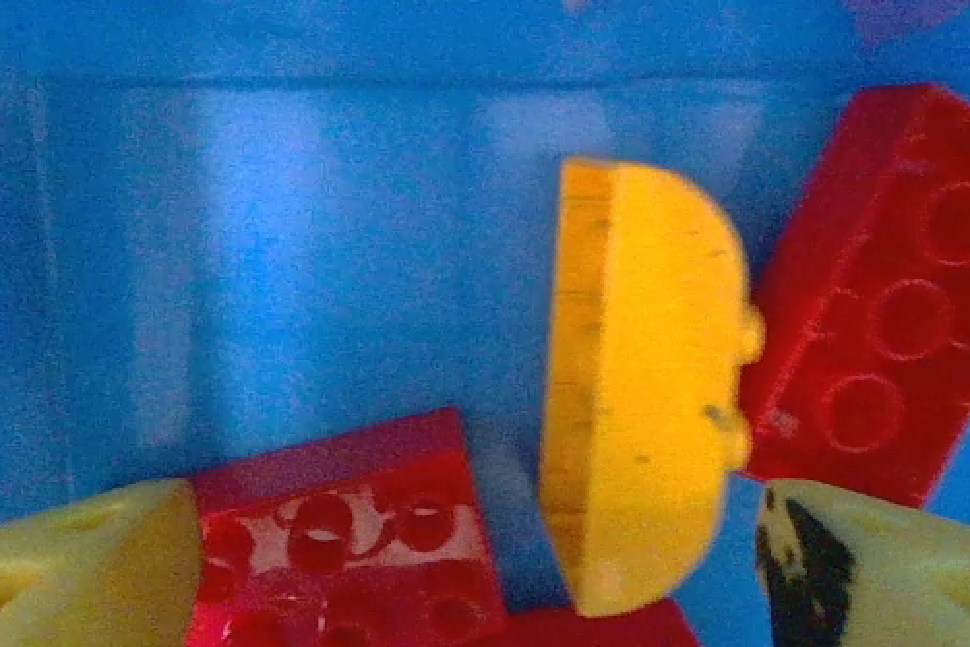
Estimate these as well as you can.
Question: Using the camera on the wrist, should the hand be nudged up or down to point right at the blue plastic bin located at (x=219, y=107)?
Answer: Up.

